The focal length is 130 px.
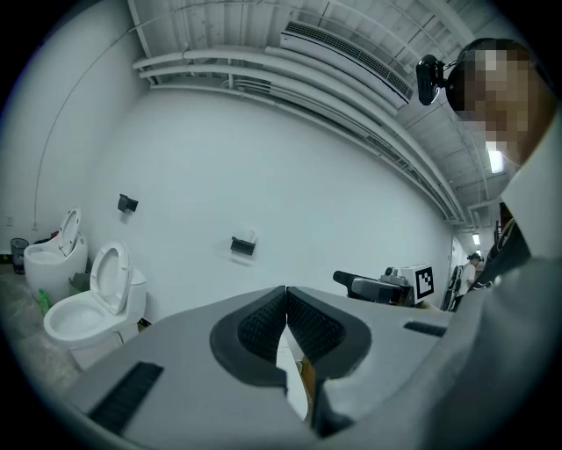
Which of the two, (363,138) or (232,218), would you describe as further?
(363,138)

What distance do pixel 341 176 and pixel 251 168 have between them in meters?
0.87

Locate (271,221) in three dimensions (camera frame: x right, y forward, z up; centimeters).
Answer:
(-8.2, 104.0, 1.9)

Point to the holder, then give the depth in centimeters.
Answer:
[243,247], 97.2 centimeters

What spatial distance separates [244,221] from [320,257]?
0.69 meters

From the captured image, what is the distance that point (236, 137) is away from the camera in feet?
3.50

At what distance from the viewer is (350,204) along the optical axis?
1.21 meters

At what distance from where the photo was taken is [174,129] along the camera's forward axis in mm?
950

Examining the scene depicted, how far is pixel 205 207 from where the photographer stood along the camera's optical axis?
94.9 centimetres

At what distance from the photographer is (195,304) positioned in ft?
2.77

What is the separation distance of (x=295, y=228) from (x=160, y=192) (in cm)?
119.8

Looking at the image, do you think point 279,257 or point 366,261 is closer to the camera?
point 279,257

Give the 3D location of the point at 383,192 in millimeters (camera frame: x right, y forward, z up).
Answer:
(1205, 1339, 365)

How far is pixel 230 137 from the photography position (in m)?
1.06

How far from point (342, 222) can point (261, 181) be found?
2.657 ft

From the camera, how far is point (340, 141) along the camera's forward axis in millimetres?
1304

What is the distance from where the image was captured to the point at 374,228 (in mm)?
1241

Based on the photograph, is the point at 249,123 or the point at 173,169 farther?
the point at 249,123
